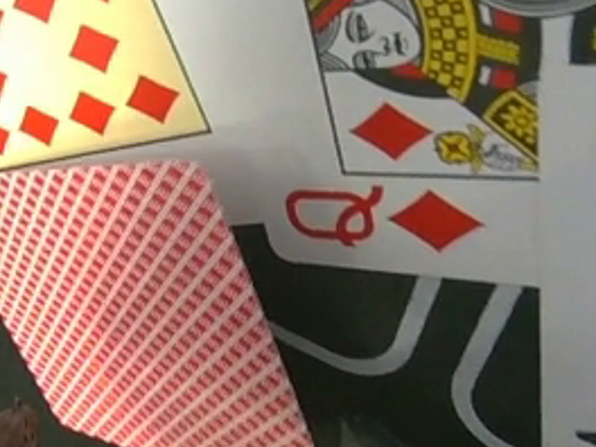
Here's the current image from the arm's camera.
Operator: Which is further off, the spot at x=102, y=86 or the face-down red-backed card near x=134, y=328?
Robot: face-down red-backed card near x=134, y=328
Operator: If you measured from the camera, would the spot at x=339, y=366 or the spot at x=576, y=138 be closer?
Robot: spot at x=576, y=138
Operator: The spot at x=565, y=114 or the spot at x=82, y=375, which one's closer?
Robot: spot at x=565, y=114
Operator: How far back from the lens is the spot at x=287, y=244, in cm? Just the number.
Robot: 13.5
